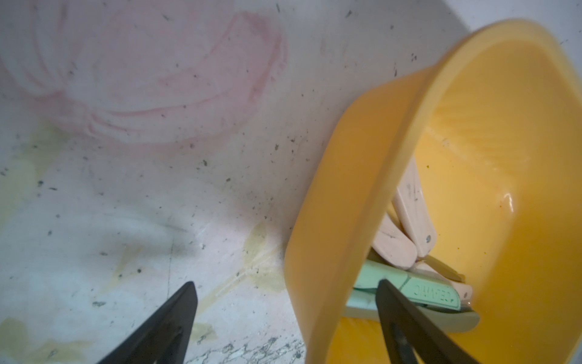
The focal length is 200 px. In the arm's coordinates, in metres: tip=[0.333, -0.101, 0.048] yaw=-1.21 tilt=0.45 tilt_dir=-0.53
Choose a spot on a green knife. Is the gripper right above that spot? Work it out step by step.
Green knife: pixel (431, 291)
Where the gripper would land: (269, 256)
Gap right in the image ≈ 0.119 m
Gap up in the image ≈ -0.041 m
Image right, in the arm's axes = (cos(yaw), sin(yaw)) = (cos(-1.21), sin(-1.21)) = (0.353, -0.936)
Image up, in the arm's axes = (-sin(yaw), cos(yaw)) = (0.936, 0.353)
Move = gap right * image right + gap up * image up = 0.119 * (0.353, -0.936) + (-0.041) * (0.936, 0.353) = (0.004, -0.126) m
New position = tip + move = (0.333, -0.101) + (0.004, -0.126) = (0.337, -0.227) m
Length of the move = sqrt(0.004^2 + (-0.126)^2) = 0.126 m
Lined up (within 0.02 m)? 0.126 >= 0.02, so no
